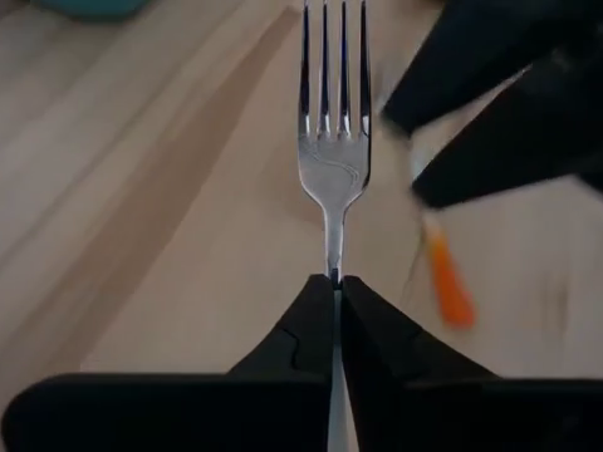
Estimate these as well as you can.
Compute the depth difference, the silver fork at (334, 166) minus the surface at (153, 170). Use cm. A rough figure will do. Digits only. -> -8
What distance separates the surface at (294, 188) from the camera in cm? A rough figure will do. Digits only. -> 21
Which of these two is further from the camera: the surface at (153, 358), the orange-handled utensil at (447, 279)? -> orange-handled utensil at (447, 279)
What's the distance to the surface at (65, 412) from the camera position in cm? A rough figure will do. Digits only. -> 3
